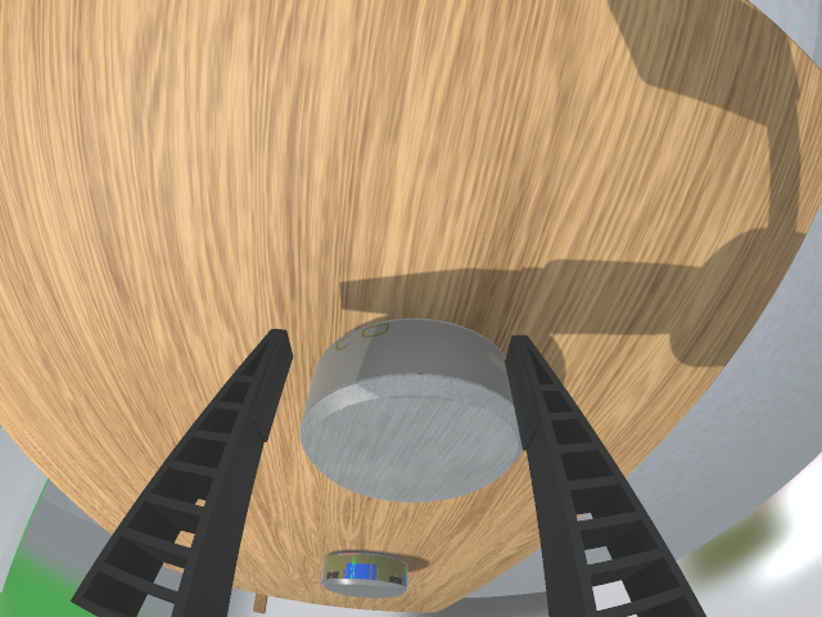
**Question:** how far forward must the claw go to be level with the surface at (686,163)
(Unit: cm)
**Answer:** Roughly 2.6 cm ahead of the tips.

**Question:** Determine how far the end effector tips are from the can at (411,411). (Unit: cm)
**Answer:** 2.1 cm away.

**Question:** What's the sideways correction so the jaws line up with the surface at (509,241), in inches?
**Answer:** I'd say 1.4 in to the right.

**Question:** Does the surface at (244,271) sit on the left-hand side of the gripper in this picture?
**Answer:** yes

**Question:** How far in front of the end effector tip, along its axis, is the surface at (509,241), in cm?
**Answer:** Still 2.5 cm.

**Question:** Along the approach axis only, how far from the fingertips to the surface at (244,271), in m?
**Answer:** About 0.024 m.

